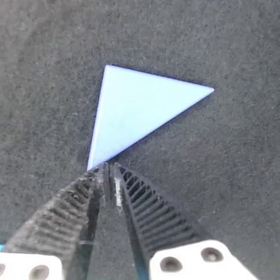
### Let me know whether the pale blue triangle @ (134, 108) is farther from the camera than 20cm.
1: No
2: Yes
1

### Which is nearest the camera out of the point at (256, 229) and the point at (137, 190)?
1: the point at (256, 229)
2: the point at (137, 190)
2

### Kindly provide the distance between the pale blue triangle @ (134, 108) and the point at (206, 211).
1: 4.6cm
2: 7.1cm
3: 11.1cm
2

### distance from camera to the point at (240, 48)?
1: 19.2cm
2: 12.2cm
2

